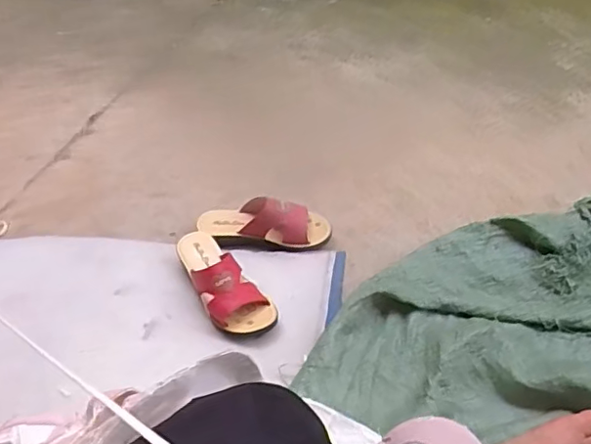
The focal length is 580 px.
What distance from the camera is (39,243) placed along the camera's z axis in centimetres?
104.6

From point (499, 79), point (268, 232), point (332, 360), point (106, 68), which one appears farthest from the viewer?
point (106, 68)

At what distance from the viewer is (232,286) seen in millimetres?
863

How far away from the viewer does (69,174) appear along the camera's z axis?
1.17m

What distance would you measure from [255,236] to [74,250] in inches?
12.74

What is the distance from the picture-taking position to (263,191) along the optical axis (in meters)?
1.05

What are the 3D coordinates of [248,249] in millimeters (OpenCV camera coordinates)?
(-80, 48, 986)

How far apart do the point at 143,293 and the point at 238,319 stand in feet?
0.60

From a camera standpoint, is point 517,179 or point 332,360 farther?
point 517,179

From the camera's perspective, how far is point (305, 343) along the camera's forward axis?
2.781ft

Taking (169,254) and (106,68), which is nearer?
(169,254)

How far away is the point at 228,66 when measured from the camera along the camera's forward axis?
4.834ft

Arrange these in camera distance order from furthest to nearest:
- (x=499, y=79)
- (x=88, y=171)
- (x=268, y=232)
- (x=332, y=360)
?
(x=499, y=79), (x=88, y=171), (x=268, y=232), (x=332, y=360)

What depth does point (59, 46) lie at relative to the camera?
157.1cm

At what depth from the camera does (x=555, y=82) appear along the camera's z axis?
1285mm

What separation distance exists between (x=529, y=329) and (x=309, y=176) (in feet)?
1.47

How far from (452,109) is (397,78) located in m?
0.24

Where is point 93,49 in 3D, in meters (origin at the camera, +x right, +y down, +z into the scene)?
(-0.554, -0.472, 1.583)

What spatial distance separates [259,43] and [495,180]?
2.524 feet

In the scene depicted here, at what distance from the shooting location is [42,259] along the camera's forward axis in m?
1.01

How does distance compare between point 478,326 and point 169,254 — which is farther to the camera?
point 169,254

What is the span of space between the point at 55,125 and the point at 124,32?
1.531 feet

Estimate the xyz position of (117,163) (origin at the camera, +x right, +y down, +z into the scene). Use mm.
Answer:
(-362, -118, 1179)
